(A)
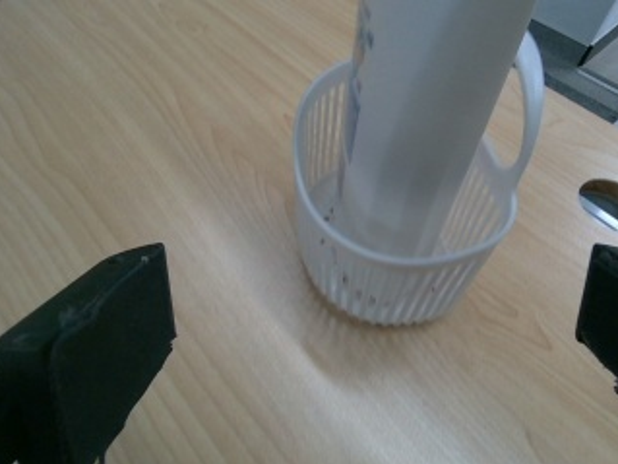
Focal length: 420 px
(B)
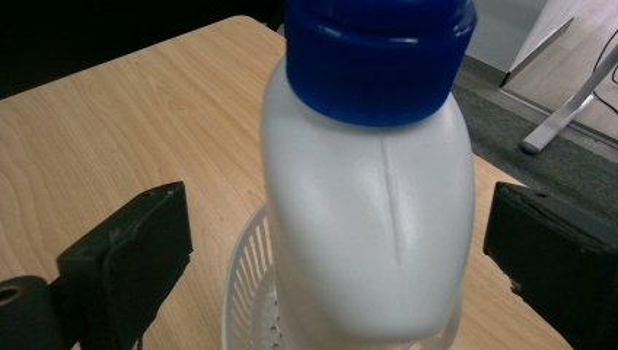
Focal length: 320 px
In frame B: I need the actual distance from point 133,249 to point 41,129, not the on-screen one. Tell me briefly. The distance of point 133,249 from point 41,129 is about 40.9 centimeters.
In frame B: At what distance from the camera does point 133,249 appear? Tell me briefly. The distance from the camera to point 133,249 is 6.5 centimeters.
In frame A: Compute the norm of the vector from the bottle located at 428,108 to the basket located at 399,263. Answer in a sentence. The segment joining the bottle located at 428,108 and the basket located at 399,263 has a length of 7.0 centimeters.
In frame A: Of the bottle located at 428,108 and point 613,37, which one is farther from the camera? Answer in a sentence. Checking point 613,37 against the bottle located at 428,108, the farther from the camera turns out to be point 613,37.
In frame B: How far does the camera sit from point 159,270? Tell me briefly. The depth of point 159,270 is 7.6 centimeters.
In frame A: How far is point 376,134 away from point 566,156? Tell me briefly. Between point 376,134 and point 566,156, the distance is 23.3 centimeters.
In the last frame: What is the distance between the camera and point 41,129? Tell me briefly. Looking through the camera, point 41,129 is about 36.3 centimeters away.
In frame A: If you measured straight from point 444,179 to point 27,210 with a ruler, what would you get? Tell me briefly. distance from point 444,179 to point 27,210 is roughly 27.5 centimeters
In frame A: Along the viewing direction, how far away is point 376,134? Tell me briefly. The distance from the camera to point 376,134 is 17.0 centimeters.
